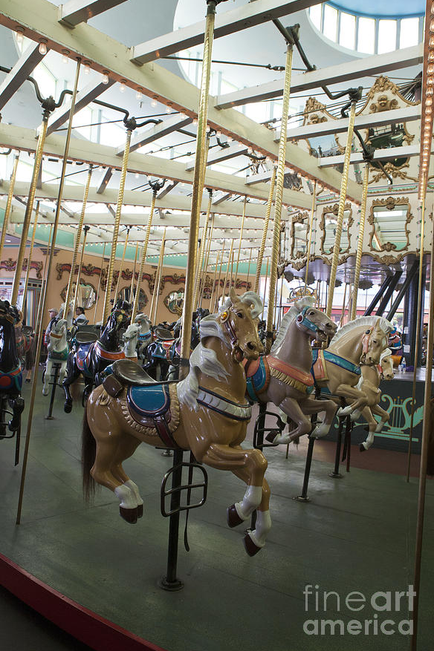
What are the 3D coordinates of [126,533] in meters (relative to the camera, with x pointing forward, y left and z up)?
(2.91, 0.57, -1.32)

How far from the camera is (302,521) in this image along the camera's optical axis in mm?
3455

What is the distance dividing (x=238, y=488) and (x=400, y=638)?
205 centimetres

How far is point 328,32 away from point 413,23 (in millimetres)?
3330

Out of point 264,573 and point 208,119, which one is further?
point 208,119

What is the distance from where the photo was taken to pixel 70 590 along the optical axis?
2.20 meters

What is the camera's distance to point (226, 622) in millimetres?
2059

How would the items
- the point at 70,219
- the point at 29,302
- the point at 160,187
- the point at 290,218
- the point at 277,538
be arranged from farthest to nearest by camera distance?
the point at 29,302 > the point at 70,219 > the point at 290,218 > the point at 160,187 > the point at 277,538

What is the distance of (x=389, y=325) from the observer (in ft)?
14.8

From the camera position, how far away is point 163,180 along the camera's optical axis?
283 inches

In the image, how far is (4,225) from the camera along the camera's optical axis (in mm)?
5401

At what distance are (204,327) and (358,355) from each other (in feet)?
9.10

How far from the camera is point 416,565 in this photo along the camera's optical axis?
144 cm

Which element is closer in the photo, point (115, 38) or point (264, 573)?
point (264, 573)

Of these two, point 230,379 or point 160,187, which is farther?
point 160,187

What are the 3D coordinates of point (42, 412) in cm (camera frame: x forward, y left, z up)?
(647, 246, -123)

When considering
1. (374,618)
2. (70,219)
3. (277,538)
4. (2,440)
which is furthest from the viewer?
(70,219)

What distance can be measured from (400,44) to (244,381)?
1896 cm

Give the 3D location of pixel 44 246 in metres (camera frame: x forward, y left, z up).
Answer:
(14.93, 5.62, 2.59)

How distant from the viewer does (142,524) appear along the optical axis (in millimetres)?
3073

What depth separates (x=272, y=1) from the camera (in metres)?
3.44

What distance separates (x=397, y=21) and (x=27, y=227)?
18.2 meters

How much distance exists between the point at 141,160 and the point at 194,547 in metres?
5.69
